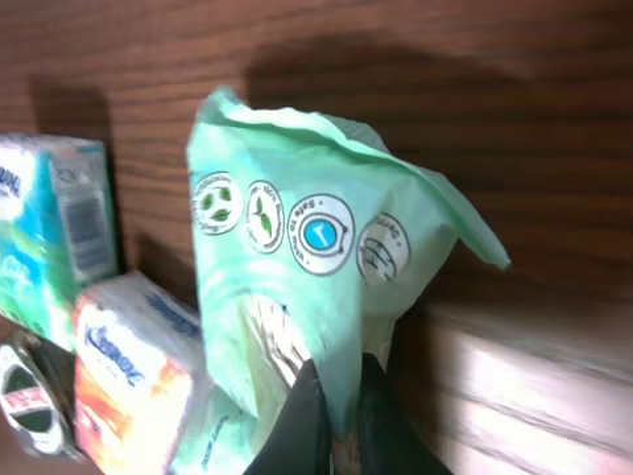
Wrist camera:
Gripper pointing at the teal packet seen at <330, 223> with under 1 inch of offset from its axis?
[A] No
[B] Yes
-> [A]
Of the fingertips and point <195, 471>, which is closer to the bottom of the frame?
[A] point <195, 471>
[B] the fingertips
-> [A]
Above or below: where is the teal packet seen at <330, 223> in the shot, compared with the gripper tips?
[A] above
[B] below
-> [A]
